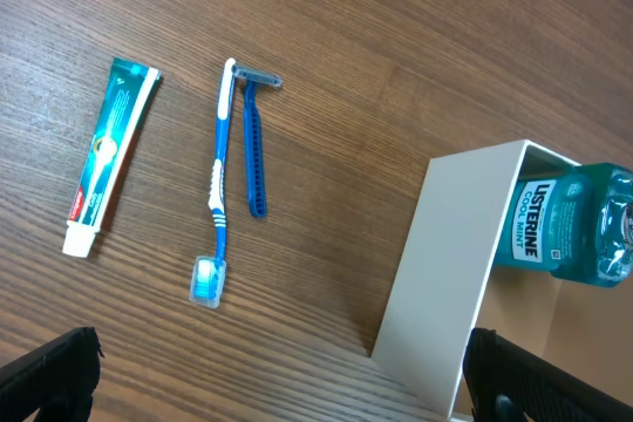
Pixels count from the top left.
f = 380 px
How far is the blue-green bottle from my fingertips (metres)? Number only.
0.222
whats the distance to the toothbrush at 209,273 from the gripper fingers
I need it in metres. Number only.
0.195
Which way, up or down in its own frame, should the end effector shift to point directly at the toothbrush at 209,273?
down
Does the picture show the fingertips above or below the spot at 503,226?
below
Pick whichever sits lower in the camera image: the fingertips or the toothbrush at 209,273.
the fingertips
